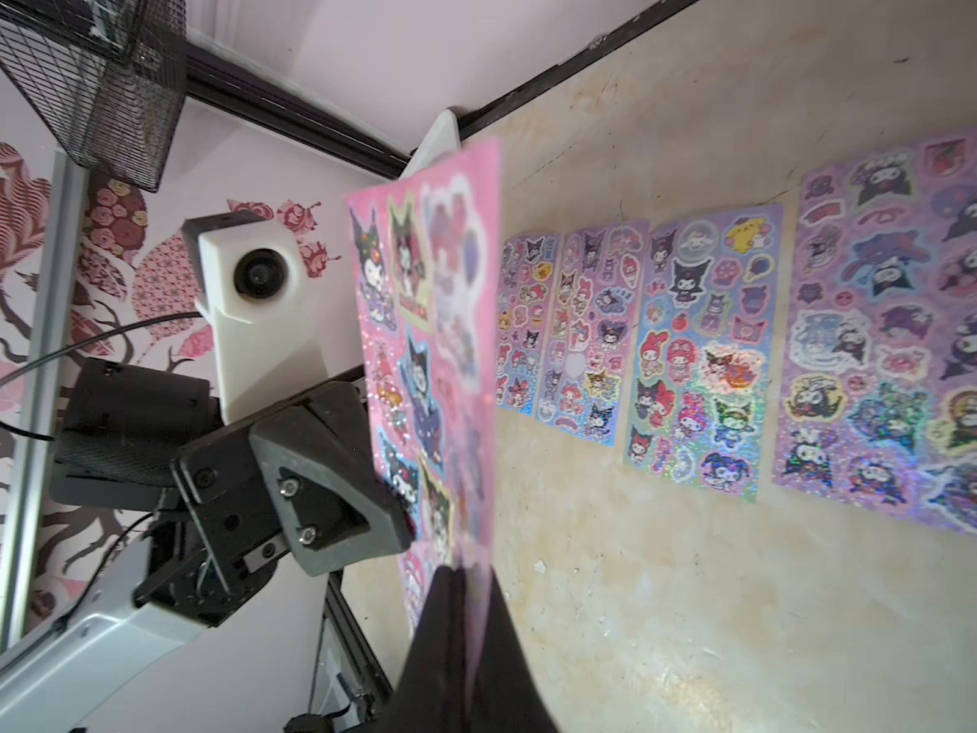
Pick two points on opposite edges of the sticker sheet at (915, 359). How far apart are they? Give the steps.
Actual size ≈ 16.8 cm
Endpoints: (902, 516), (934, 137)
Size in the image = sqrt((934 - 902)^2 + (516 - 137)^2) = 380 px
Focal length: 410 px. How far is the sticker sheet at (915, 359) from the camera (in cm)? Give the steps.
Depth = focal length * actual size / size in the image = 410 * 16.8 / 380 = 18.1 cm
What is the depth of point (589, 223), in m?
0.370
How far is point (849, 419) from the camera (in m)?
0.209
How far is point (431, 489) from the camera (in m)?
0.102
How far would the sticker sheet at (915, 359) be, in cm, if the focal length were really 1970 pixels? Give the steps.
Depth = focal length * actual size / size in the image = 1970 * 16.8 / 380 = 87.1 cm
